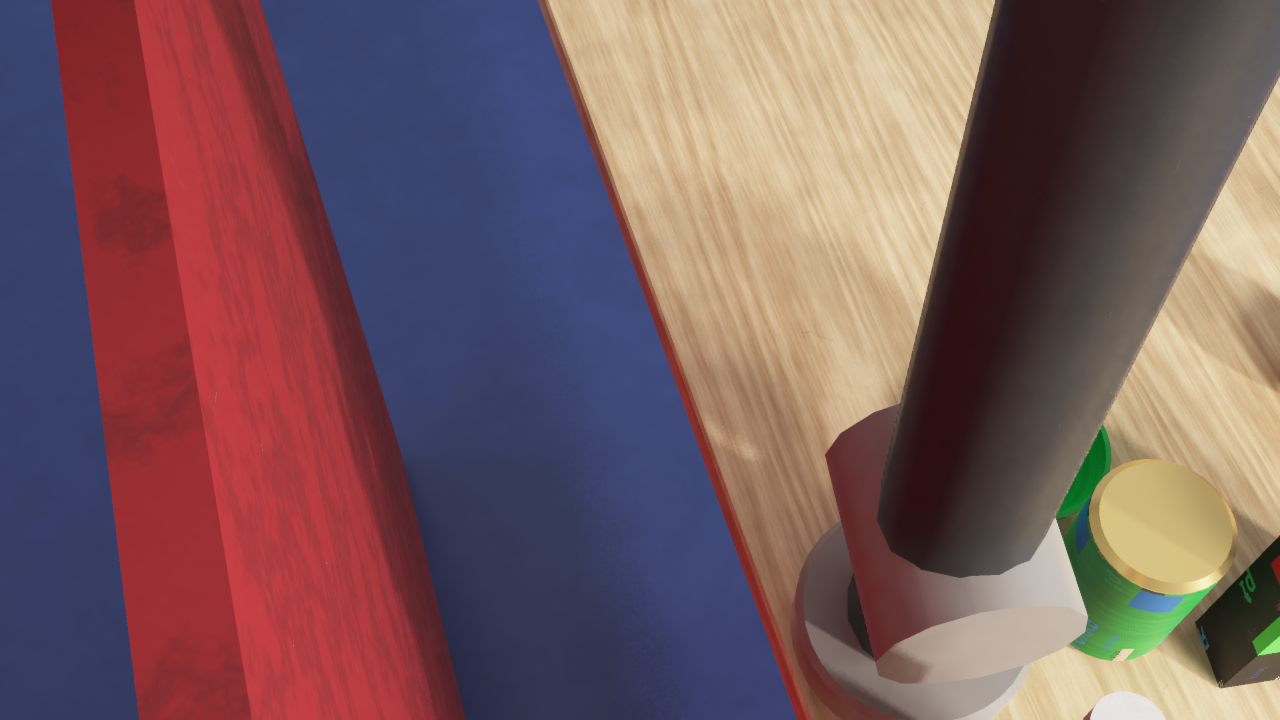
Q1. How long would a straight line from the can at (1146, 554) to point (193, 503) be? Round it. Write numbers in words.
A1. Fifty-four centimetres.

Q2. Tell me how far into the scene the can at (1146, 554) sits, measured from the camera. Round it. Write numbers in words.
A2. Seventy centimetres.

Q3. Taking point (1200, 557) as the closer one, how much farther is point (306, 29)? Round it. Write numbers in words.
A3. One hundred thirty centimetres.

Q4. Say how far point (1162, 629) is from point (514, 572). Round it. Write numbers in words.
A4. Ninety-five centimetres.

Q5. Identify whichever of point (1162, 629) and point (193, 503) lies farther from the camera.
A5. Point (1162, 629).

Q6. Length of the straight line joining point (877, 651) and point (1200, 557)? Round it. Write numbers in words.
A6. Eighteen centimetres.

Q7. So how far away from us is point (1263, 599) in this picture? Round it. Write numbers in words.
A7. Seventy-two centimetres.

